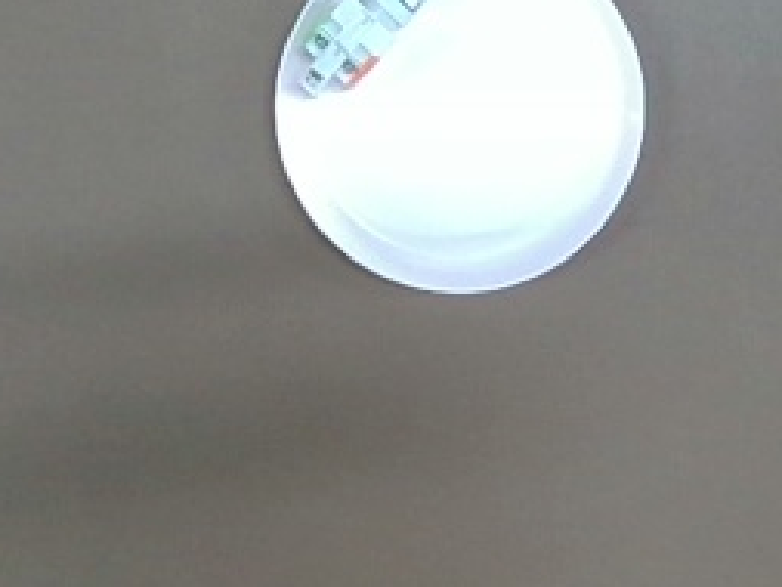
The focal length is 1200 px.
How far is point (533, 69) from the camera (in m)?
0.605
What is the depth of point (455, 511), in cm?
64.2
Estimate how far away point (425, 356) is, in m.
0.631
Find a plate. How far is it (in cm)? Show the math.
Position in the image: (474, 159)
Endpoints: (276, 108), (644, 108)
Apparent size = 644 - 276 = 368 px
True size ≈ 18.4 cm
Distance from the camera = focal length * true size / apparent size = 1200 * 18.4 / 368 = 60.0 cm
